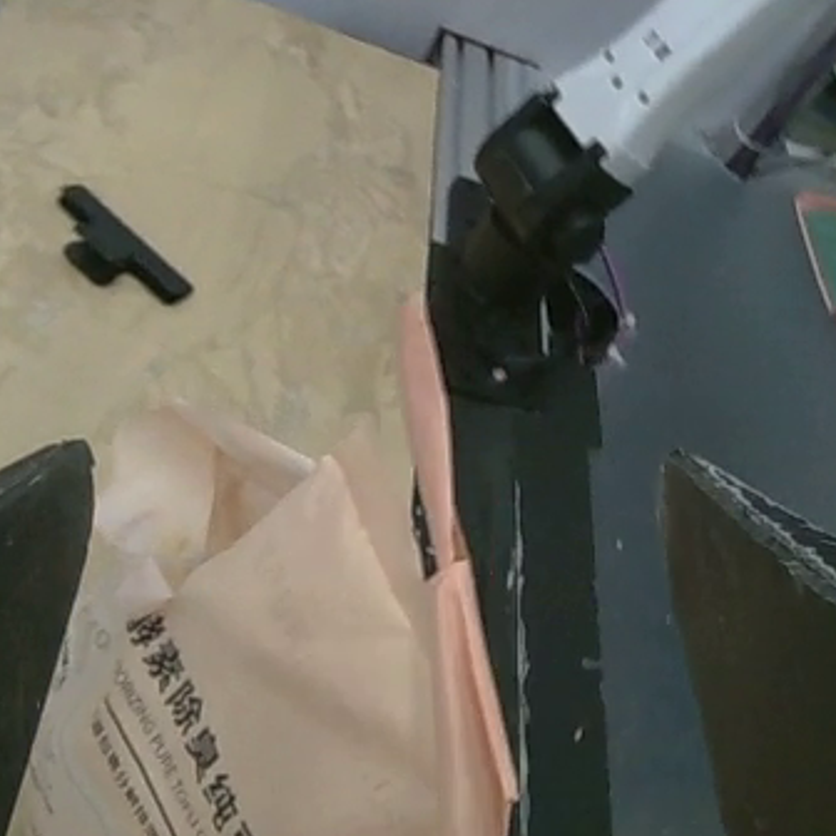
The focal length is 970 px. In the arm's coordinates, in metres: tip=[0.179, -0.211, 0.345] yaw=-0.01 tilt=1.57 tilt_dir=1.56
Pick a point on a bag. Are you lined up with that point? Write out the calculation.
Bag: at (274, 727)
Where the gripper would land if lowered straight down: (210, 745)
Gap right in the image ≈ 0.012 m
Gap up in the image ≈ 0.000 m
Image right, in the arm's axes = (cos(yaw), sin(yaw)) = (cos(-0.01), sin(-0.01)) = (1.000, -0.010)
Image up, in the arm's axes = (-sin(yaw), cos(yaw)) = (0.010, 1.000)
Move = gap right × image right + gap up × image up = 0.012 × (1.000, -0.010) + 0.000 × (0.010, 1.000) = (0.012, 0.000) m
Target = tip + move = (0.179, -0.211) + (0.012, 0.000) = (0.191, -0.211) m
Distance to move = √(0.012² + 0.000²) = 0.012 m
Lined up (within 0.02 m)? 0.012 < 0.02, so yes
